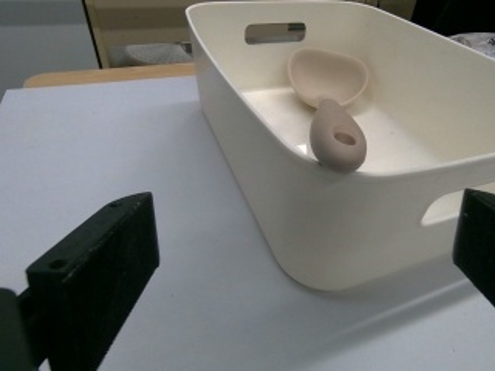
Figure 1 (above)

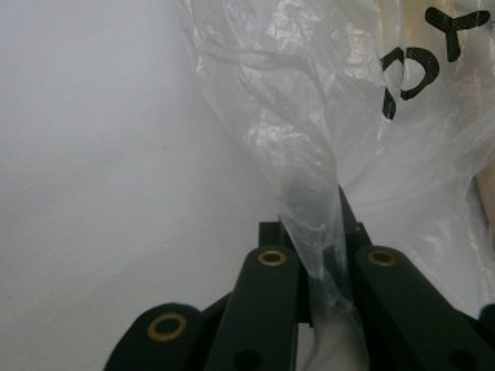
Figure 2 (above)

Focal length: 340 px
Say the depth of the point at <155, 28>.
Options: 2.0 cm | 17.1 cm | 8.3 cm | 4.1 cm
17.1 cm
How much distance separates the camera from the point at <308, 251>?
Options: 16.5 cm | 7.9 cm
7.9 cm
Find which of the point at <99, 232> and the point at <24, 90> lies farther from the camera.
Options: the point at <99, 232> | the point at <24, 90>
the point at <24, 90>
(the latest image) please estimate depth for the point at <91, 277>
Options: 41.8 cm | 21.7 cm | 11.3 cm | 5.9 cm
11.3 cm
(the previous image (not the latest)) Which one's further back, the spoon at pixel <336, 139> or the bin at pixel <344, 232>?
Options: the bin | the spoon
the bin
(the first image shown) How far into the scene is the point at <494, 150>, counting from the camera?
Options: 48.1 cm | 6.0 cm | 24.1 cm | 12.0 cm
24.1 cm
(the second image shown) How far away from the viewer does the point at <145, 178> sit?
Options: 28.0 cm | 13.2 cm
13.2 cm
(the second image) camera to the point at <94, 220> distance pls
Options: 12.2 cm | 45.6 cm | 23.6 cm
12.2 cm
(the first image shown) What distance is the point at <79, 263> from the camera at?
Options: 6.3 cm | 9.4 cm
6.3 cm
